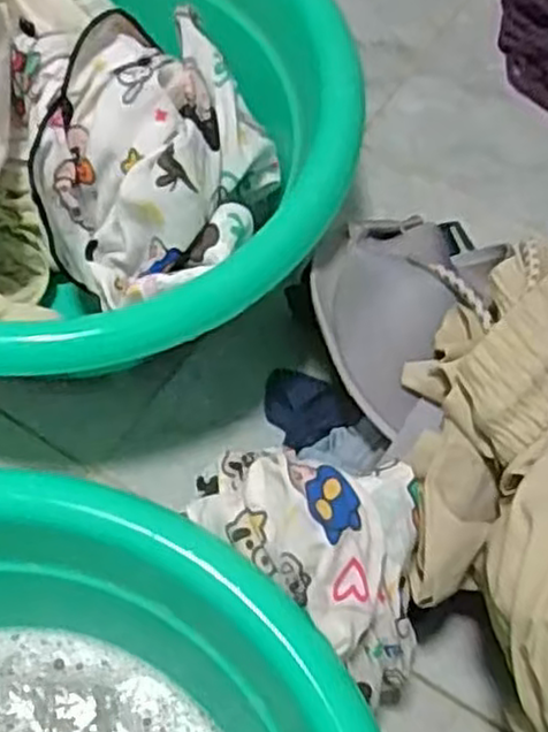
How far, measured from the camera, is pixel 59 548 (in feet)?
1.131

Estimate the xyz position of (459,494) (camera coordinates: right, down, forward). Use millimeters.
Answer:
(84, 59, 371)

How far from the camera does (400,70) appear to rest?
656mm

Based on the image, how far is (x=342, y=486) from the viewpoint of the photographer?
0.344 m

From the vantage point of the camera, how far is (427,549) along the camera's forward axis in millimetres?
363

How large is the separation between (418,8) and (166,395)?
37.9 centimetres

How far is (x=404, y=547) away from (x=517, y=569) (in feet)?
0.153

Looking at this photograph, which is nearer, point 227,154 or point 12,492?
point 12,492

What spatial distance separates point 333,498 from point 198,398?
179 mm

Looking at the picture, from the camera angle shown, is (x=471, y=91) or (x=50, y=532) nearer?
(x=50, y=532)

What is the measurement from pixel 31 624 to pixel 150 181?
0.755 feet

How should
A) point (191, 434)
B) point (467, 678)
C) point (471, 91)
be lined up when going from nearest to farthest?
point (467, 678), point (191, 434), point (471, 91)

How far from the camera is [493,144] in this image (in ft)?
2.065

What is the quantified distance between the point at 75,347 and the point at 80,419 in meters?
0.112

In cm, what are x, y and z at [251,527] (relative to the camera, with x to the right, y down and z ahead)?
(-0.9, 6.9, 34.0)

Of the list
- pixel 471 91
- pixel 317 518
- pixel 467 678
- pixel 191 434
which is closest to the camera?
pixel 317 518

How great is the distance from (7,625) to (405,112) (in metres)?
0.451

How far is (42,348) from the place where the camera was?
1.262ft

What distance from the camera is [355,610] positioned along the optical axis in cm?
32.8

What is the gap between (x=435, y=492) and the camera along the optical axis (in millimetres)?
366

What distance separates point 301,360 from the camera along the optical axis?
503 millimetres

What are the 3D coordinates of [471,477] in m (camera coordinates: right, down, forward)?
(0.090, 0.052, 0.376)

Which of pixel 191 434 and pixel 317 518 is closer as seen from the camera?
pixel 317 518
